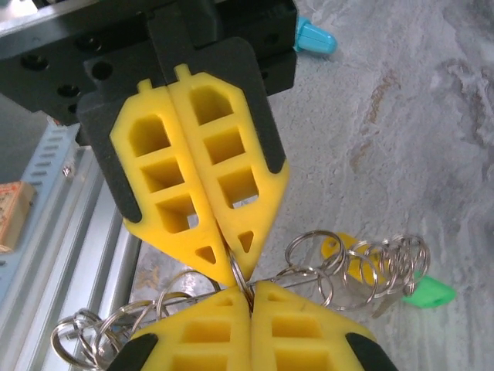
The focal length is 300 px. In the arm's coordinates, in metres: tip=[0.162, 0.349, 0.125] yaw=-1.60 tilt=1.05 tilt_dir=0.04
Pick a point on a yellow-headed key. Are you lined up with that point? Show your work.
Yellow-headed key: at (349, 256)
Where the gripper would land if it went straight down: (273, 344)
Gap right in the image ≈ 0.049 m
Gap up in the image ≈ 0.042 m
Image right, in the arm's axes = (cos(yaw), sin(yaw)) = (cos(-1.60), sin(-1.60)) = (-0.029, -1.000)
Image up, in the arm's axes = (-sin(yaw), cos(yaw)) = (1.000, -0.029)
Move = gap right · image right + gap up · image up = 0.049 · (-0.029, -1.000) + 0.042 · (1.000, -0.029) = (0.041, -0.050) m
Target = tip + move = (0.162, 0.349) + (0.041, -0.050) = (0.203, 0.299) m
Distance to move = √(0.041² + (-0.050)²) = 0.065 m
Lined up (within 0.02 m)? 0.065 ≥ 0.02, so no
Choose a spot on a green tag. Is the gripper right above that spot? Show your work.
Green tag: at (430, 292)
Where the gripper would land if it went straight down: (273, 344)
Gap right in the image ≈ 0.091 m
Gap up in the image ≈ 0.022 m
Image right, in the arm's axes = (cos(yaw), sin(yaw)) = (cos(-1.60), sin(-1.60)) = (-0.029, -1.000)
Image up, in the arm's axes = (-sin(yaw), cos(yaw)) = (1.000, -0.029)
Move = gap right · image right + gap up · image up = 0.091 · (-0.029, -1.000) + 0.022 · (1.000, -0.029) = (0.019, -0.092) m
Target = tip + move = (0.162, 0.349) + (0.019, -0.092) = (0.181, 0.257) m
Distance to move = √(0.019² + (-0.092)²) = 0.094 m
Lined up (within 0.02 m)? 0.094 ≥ 0.02, so no
